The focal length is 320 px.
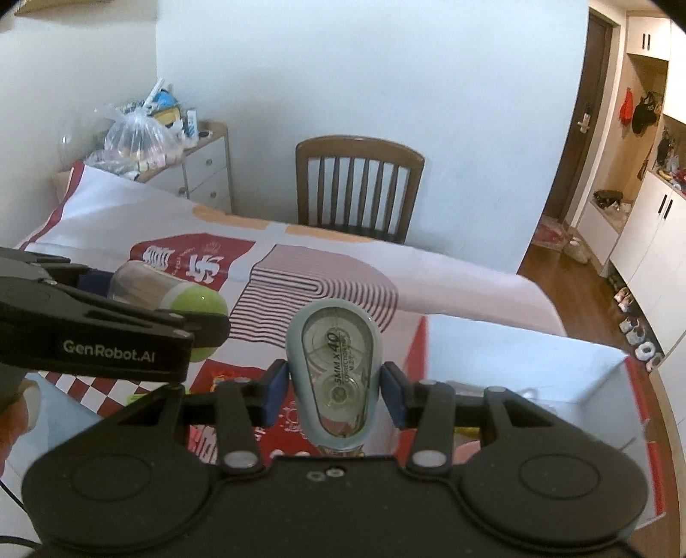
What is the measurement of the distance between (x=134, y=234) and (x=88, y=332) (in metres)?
0.598

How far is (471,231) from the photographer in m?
1.189

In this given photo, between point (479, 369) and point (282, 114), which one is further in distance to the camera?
point (282, 114)

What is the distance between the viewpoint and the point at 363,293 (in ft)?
1.475

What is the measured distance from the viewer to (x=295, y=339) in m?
0.141

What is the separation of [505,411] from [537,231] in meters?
2.794

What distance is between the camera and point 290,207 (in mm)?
1284

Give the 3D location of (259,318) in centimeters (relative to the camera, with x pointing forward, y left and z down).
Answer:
(41.5, 10.1, 3.3)

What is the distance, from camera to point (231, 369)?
35.5cm

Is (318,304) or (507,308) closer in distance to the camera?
(318,304)

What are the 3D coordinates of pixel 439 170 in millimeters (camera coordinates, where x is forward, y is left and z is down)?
(1060, -375, -447)

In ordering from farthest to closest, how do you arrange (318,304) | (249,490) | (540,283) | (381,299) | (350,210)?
1. (540,283)
2. (350,210)
3. (381,299)
4. (318,304)
5. (249,490)

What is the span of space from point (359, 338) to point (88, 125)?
1076 mm

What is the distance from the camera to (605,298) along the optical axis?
5.667ft

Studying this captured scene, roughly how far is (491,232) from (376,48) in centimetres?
82.8

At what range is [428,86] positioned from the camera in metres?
0.870

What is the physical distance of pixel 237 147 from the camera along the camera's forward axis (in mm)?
1151

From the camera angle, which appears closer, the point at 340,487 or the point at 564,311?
the point at 340,487

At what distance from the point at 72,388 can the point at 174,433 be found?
395 mm

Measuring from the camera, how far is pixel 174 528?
0.035 metres

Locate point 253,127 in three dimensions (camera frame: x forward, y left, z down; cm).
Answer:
(108.3, 31.8, -64.0)

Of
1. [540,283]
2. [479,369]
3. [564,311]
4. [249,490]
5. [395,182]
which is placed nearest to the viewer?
[249,490]

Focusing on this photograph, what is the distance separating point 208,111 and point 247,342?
1.117m
